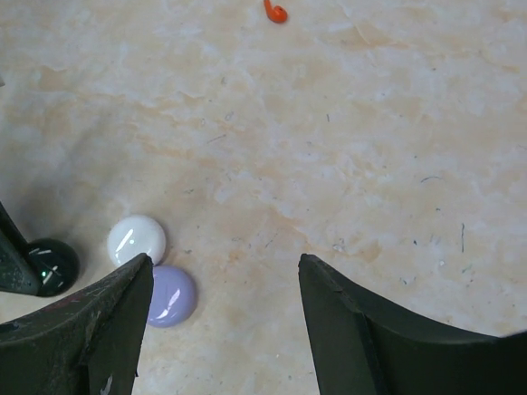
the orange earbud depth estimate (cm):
34.5
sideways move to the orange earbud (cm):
right: 4.3
